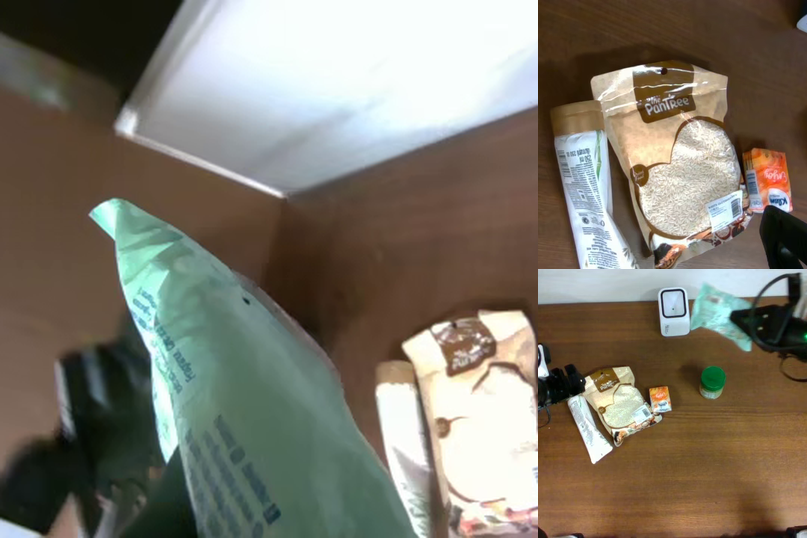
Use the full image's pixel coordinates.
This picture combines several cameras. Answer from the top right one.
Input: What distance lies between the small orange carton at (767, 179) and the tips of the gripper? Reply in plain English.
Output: I'd put it at 25.1 cm.
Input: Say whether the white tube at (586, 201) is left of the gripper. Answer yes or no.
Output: Yes.
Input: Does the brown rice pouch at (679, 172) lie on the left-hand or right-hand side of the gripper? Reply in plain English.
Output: Right for the brown rice pouch at (679, 172).
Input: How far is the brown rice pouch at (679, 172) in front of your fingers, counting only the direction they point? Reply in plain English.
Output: It's 15.8 cm.
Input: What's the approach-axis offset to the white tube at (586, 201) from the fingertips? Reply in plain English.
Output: About 10.0 cm.
